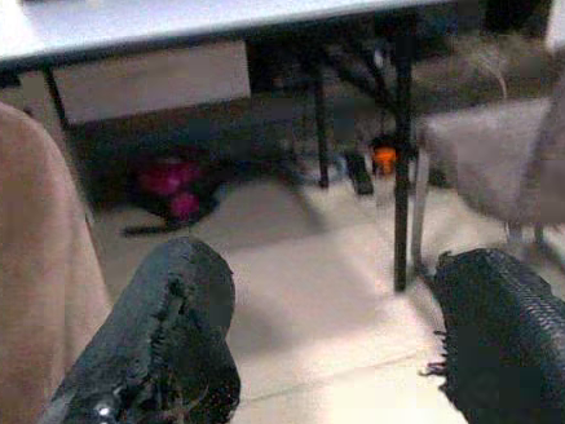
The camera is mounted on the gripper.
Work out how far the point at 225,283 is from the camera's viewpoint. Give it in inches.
3.7 in

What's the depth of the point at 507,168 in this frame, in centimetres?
96.5 cm

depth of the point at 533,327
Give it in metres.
0.070 m

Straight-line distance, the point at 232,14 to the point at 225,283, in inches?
35.8 in

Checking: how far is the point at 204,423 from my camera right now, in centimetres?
7.4 cm

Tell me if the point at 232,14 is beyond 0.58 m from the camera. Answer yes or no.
Yes

